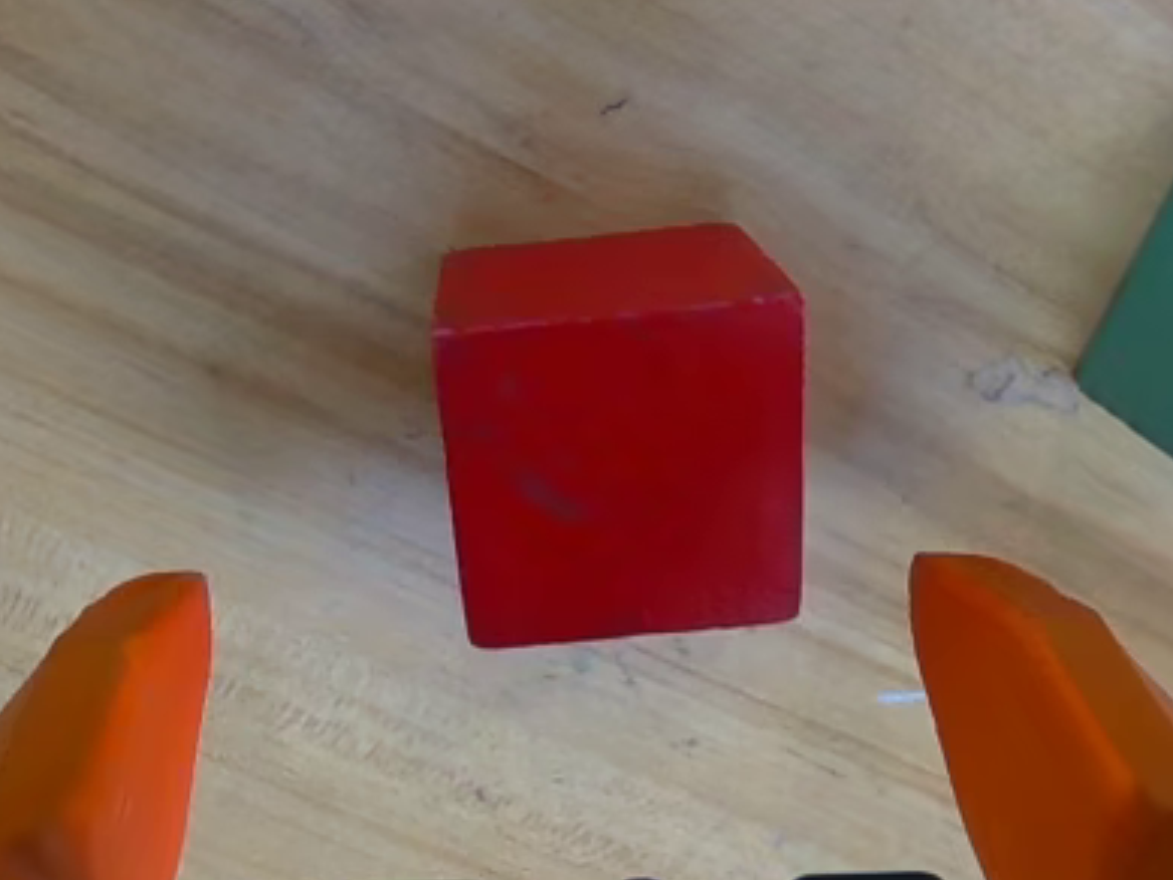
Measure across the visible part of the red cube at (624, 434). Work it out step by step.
Actual span ≈ 3.9 cm
Edge pixels: (447, 450), (799, 419)
Span in pixels = sqrt((799 - 447)^2 + (450 - 419)^2) = 353 px
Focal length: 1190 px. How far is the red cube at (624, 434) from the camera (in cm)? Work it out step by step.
Depth = focal length * actual span / span in pixels = 1190 * 3.9 / 353 = 13.1 cm
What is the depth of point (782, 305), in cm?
12.4
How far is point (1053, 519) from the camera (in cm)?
17.9
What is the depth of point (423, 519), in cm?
18.1
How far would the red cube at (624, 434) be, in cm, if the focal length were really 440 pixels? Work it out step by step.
Depth = focal length * actual span / span in pixels = 440 * 3.9 / 353 = 4.9 cm
